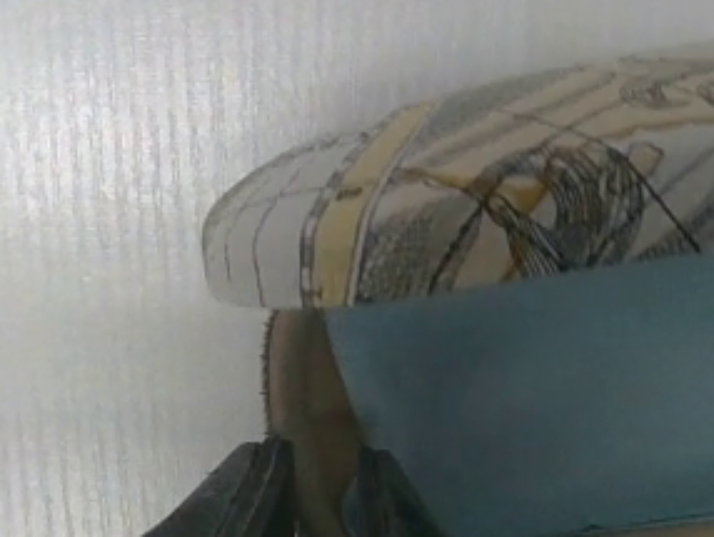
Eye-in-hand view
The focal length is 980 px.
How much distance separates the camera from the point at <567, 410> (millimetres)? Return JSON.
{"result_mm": 159}
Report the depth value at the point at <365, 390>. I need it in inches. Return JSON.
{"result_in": 6}
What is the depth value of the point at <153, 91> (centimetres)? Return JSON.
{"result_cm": 17}
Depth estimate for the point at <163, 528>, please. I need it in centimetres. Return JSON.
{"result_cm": 10}
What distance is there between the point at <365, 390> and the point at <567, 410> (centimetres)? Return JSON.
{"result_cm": 3}
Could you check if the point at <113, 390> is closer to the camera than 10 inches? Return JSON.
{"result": true}
